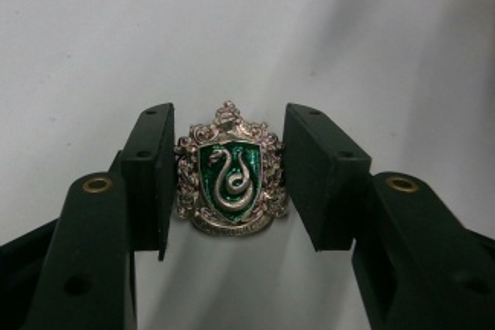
The span of the silver-and-green snake crest badge from edge to edge is 2.8cm.
The depth of the silver-and-green snake crest badge is 9.1cm.
